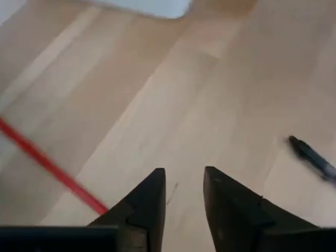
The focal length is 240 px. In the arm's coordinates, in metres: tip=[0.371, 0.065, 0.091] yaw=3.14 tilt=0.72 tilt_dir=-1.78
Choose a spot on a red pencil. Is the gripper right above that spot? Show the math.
Red pencil: pixel (43, 163)
Spot straight below the gripper: (148, 201)
Error right in the picture: about -0.086 m
Error up in the picture: about 0.028 m
Picture right, in the arm's axes = (cos(yaw), sin(yaw)) = (cos(3.14), sin(3.14)) = (-1.000, 0.002)
Picture up, in the arm's axes = (-sin(yaw), cos(yaw)) = (-0.002, -1.000)
Move = error right * picture right + error up * picture up = -0.086 * (-1.000, 0.002) + 0.028 * (-0.002, -1.000) = (0.086, -0.028) m
Target = tip + move = (0.371, 0.065) + (0.086, -0.028) = (0.457, 0.037) m
Length of the move = sqrt(0.086^2 + (-0.028)^2) = 0.090 m
Lined up (within 0.02 m)? 0.090 >= 0.02, so no
